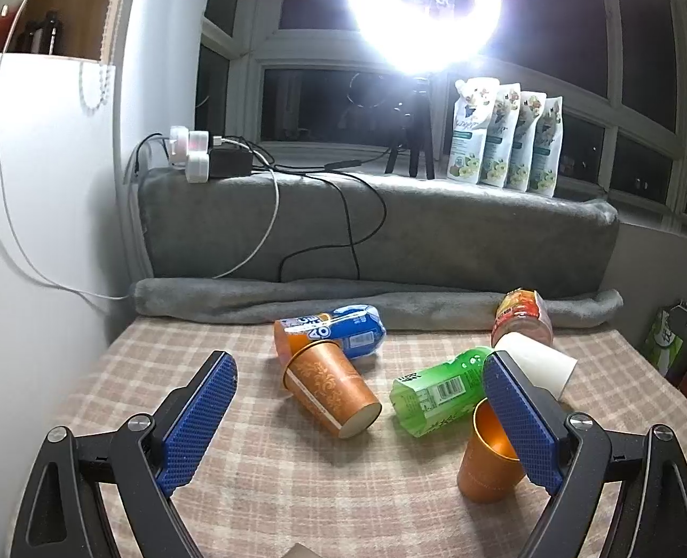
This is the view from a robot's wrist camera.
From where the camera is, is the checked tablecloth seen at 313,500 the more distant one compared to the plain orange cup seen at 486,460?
yes
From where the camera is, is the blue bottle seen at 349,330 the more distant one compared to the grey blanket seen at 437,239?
no
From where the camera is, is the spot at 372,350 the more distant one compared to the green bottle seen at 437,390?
yes
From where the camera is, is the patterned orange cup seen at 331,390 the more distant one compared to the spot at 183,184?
no
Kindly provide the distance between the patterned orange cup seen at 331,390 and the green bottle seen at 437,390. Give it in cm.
9.7 cm
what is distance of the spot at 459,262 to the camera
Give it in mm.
477 mm
